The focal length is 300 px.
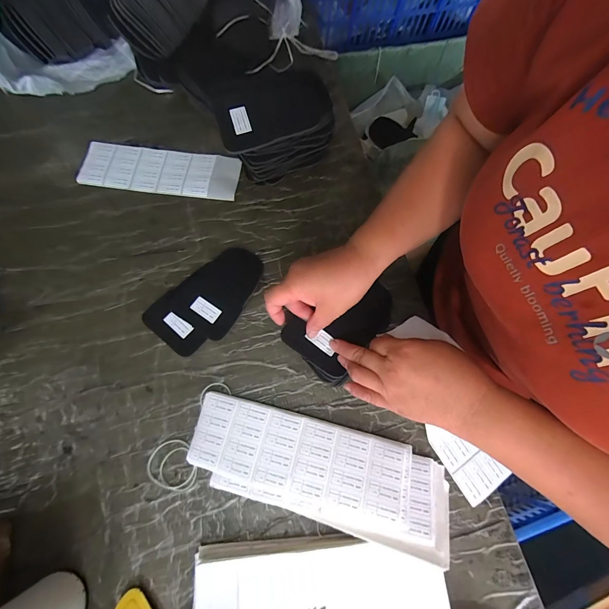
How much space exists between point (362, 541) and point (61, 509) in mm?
346

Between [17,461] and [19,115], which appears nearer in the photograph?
[17,461]

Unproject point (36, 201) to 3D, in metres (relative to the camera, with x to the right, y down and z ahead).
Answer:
(-0.408, -0.157, 0.458)

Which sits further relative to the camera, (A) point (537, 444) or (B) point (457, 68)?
(B) point (457, 68)

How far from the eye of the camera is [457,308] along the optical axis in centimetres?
39.1

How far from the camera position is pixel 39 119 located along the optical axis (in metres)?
0.480

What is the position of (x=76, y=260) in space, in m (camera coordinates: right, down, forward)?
(-0.333, -0.065, 0.440)

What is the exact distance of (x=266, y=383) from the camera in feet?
1.311

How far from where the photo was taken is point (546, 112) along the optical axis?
0.615ft

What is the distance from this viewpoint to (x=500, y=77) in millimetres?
240

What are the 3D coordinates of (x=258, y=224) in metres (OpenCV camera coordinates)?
(-0.072, -0.125, 0.469)

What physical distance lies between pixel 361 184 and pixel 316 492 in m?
0.442

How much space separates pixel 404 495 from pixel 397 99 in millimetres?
894

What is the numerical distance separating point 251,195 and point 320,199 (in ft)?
0.363

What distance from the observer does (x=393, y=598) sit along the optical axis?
310 millimetres

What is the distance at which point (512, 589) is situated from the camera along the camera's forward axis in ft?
1.090

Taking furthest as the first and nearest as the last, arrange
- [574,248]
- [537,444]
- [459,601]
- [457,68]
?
[457,68]
[459,601]
[537,444]
[574,248]

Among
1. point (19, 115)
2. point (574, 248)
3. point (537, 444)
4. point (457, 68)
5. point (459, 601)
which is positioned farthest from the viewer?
point (457, 68)

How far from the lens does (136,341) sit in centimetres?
40.9

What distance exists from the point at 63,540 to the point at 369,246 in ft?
1.550

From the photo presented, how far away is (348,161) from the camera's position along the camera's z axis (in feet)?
1.664

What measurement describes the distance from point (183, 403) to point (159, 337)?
9.5cm

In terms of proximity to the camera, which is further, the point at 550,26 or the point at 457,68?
the point at 457,68
